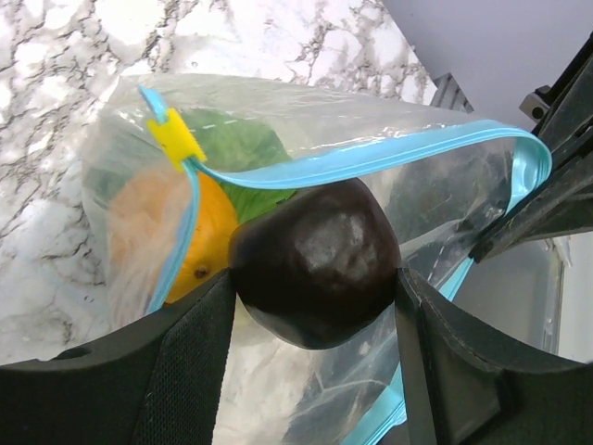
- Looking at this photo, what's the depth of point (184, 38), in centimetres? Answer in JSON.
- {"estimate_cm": 38.2}
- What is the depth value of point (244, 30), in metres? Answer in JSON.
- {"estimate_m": 0.428}
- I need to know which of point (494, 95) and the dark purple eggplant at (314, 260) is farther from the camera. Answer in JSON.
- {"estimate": "point (494, 95)"}
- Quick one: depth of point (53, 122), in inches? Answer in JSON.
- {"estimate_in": 11.8}
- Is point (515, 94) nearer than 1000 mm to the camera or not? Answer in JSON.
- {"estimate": true}
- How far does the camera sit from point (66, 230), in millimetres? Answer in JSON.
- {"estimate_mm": 290}
